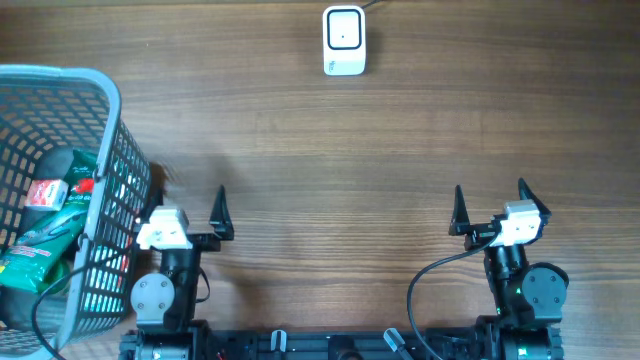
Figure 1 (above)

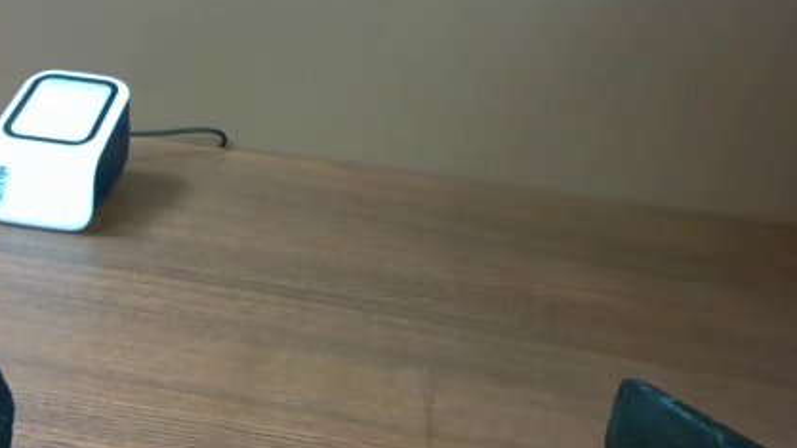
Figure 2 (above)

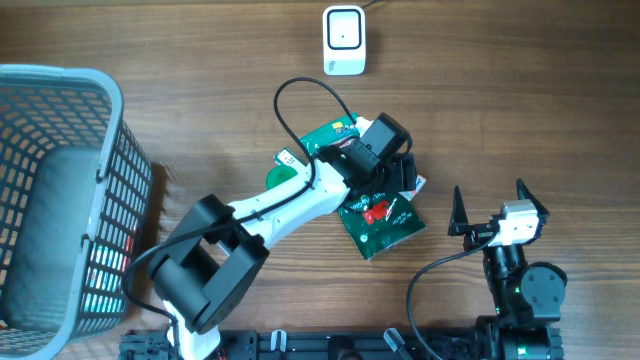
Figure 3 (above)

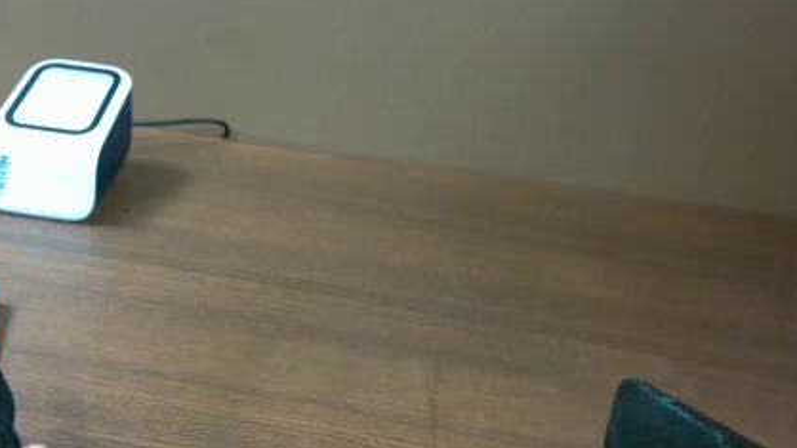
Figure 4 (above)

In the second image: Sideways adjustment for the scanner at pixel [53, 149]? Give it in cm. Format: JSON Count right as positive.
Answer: {"right_cm": -19.2}
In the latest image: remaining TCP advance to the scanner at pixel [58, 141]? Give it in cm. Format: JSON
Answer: {"estimate_cm": 34.9}
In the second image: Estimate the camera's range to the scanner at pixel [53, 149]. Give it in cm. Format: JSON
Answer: {"estimate_cm": 45.5}
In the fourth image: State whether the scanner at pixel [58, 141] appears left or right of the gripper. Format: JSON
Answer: {"estimate": "left"}
